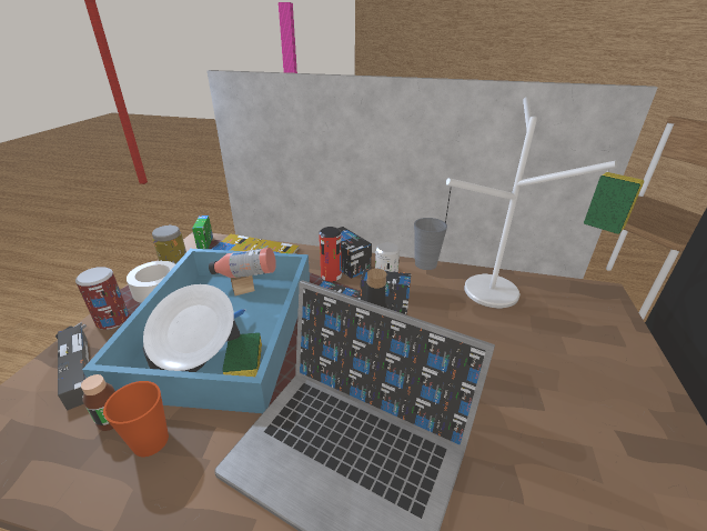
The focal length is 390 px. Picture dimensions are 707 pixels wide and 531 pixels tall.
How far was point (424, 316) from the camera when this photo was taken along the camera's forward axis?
2.880 feet

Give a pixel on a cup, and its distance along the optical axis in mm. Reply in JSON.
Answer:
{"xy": [428, 241], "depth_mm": 789}

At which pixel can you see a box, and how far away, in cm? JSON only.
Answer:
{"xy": [71, 366], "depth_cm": 69.3}

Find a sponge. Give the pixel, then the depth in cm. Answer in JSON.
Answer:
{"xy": [613, 202], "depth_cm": 66.7}

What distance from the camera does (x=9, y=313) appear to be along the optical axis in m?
1.901

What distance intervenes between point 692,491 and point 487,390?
0.977 feet

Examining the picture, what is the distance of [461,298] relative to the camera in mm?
935

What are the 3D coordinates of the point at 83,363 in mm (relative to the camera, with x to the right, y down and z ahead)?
(-487, 178, 702)

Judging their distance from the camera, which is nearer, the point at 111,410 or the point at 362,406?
the point at 111,410

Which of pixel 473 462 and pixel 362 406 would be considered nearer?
pixel 473 462

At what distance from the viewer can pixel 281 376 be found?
2.386 ft

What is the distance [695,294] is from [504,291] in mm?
395

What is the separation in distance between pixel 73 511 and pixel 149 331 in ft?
0.925

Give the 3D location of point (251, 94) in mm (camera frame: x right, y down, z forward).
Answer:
(-315, -526, 1204)

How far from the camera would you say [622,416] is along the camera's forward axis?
2.166ft

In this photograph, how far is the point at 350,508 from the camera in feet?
1.709

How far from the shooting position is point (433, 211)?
1267 mm

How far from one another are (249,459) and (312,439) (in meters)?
0.097

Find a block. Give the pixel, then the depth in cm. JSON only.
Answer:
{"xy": [242, 284], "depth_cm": 92.4}

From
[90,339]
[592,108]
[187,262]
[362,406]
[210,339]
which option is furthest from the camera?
[592,108]

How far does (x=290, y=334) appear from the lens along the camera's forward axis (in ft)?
2.643
